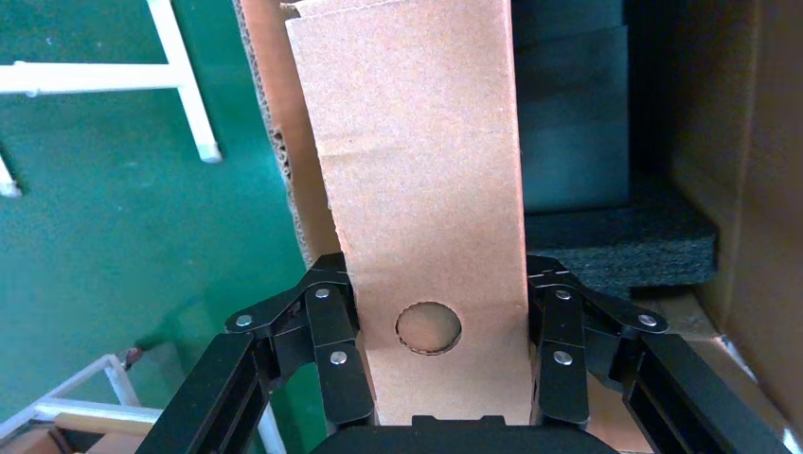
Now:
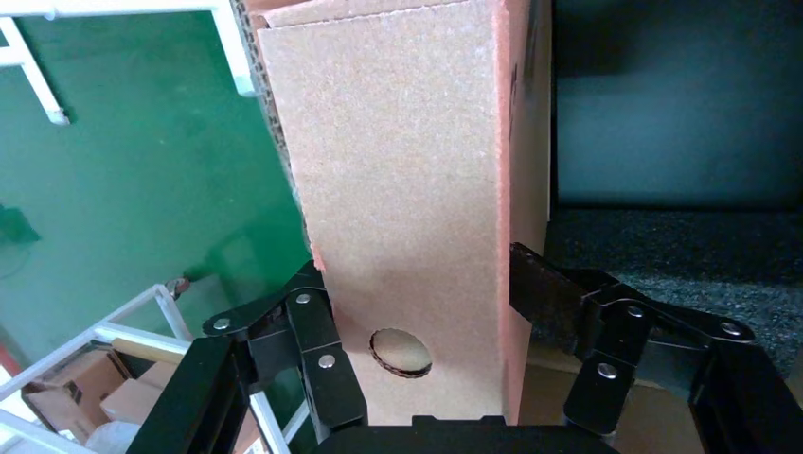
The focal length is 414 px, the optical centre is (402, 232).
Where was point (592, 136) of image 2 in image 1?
hidden
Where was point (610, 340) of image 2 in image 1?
on the gripper
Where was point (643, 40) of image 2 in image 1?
hidden
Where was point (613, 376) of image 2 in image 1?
on the gripper
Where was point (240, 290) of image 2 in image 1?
[195, 355]
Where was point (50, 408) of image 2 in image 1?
out of view
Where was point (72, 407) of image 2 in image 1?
out of view
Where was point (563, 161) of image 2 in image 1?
hidden
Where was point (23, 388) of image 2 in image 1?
out of view
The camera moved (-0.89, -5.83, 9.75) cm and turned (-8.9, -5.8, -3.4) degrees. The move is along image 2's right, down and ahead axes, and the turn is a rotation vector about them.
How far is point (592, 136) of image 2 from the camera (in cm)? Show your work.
Same point in image 1: hidden, so can't triangulate
Estimated depth ≈ 31.1 cm
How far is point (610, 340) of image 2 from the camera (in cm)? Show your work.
Same point in image 1: it moves with the camera, so can't triangulate
Estimated depth ≈ 10.2 cm
